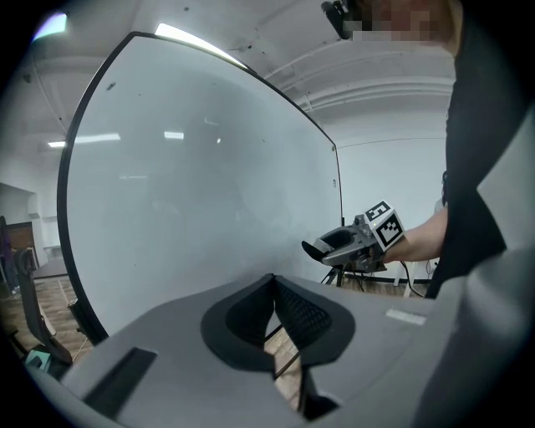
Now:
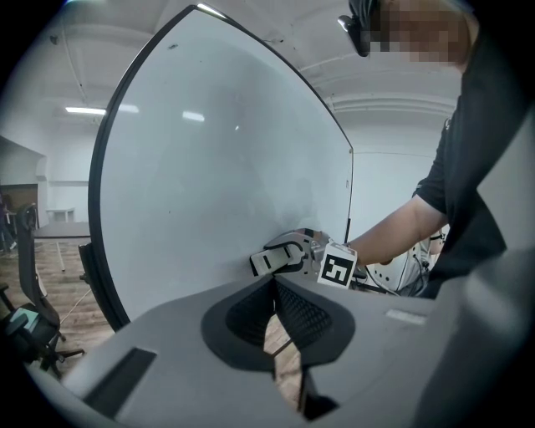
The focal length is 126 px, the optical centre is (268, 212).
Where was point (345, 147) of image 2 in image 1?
[327, 146]
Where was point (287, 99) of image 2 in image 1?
[247, 109]
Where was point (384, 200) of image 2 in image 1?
[376, 190]
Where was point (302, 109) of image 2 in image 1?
[268, 116]
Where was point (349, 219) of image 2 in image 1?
[342, 218]
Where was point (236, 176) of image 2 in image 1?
[196, 214]
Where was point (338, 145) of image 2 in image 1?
[318, 146]
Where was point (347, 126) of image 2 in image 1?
[326, 122]
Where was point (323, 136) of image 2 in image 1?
[299, 140]
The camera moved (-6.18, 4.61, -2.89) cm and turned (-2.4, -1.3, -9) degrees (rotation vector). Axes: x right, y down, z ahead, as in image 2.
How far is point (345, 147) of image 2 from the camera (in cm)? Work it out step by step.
In image 1: (327, 146)
Lens distortion: too large to triangulate
Depth by eye ≈ 74.2 cm
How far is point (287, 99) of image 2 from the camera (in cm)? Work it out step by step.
In image 1: (247, 109)
Lens distortion: too large to triangulate
Depth by eye ≈ 31.1 cm
